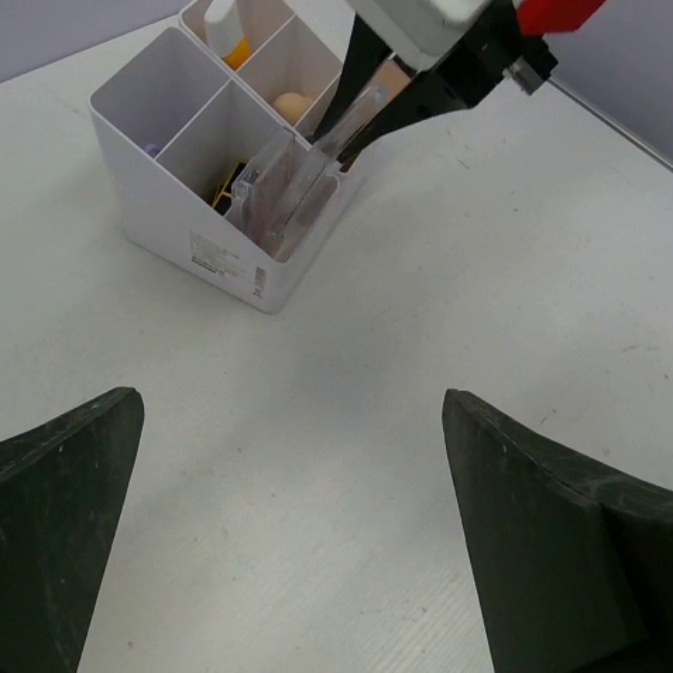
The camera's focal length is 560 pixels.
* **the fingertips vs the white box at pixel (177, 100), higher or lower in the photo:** lower
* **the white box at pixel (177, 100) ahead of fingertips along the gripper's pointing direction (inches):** 12.2
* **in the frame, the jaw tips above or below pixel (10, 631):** above
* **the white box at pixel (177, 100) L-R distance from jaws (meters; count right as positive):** -0.094
